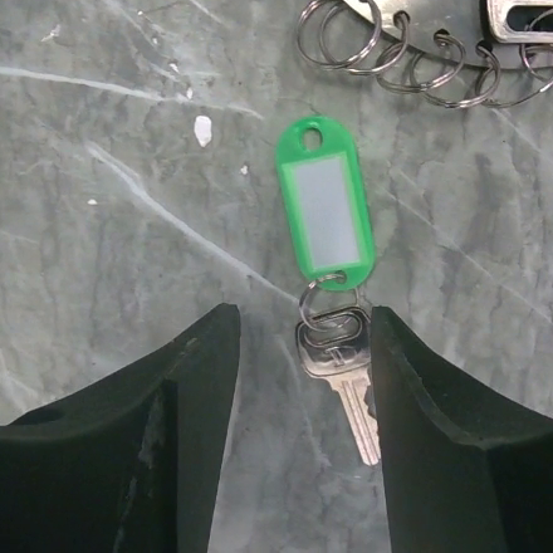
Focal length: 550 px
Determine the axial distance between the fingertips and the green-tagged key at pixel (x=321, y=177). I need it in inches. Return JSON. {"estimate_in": 1.1}
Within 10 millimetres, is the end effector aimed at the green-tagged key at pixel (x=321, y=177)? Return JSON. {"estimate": false}
